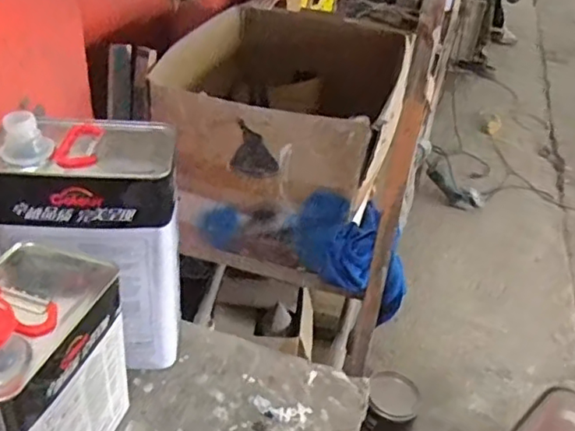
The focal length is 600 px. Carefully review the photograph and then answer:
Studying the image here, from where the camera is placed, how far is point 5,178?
53.6cm

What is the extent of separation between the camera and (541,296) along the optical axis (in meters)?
2.141

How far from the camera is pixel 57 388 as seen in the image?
47.4cm

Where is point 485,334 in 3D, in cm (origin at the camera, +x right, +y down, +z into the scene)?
(64.4, 38.8, 195.3)

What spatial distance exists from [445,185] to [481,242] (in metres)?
0.273

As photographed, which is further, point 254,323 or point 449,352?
point 449,352

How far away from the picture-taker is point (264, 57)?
4.533ft

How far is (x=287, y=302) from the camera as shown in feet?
4.431

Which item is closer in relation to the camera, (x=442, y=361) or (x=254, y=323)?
(x=254, y=323)

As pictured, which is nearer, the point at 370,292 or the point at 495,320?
the point at 370,292

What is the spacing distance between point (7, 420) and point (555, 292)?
210.1 centimetres

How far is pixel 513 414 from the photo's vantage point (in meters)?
1.662

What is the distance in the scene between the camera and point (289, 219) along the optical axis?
97.0 cm

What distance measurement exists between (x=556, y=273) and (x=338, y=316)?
3.790 feet

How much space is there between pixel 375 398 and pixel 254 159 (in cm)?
87.0

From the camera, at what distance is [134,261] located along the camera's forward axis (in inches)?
23.31

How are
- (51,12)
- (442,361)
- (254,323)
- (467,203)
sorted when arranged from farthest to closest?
1. (467,203)
2. (442,361)
3. (254,323)
4. (51,12)

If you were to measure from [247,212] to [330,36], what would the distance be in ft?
1.798

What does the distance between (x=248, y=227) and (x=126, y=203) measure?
46.8 cm

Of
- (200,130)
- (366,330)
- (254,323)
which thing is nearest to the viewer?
(200,130)

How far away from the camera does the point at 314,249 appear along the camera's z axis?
97.8 cm

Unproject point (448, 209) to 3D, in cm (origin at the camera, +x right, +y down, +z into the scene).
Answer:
(63.4, -2.3, 238.4)

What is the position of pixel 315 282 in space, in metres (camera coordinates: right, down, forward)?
(0.047, 0.115, 1.030)
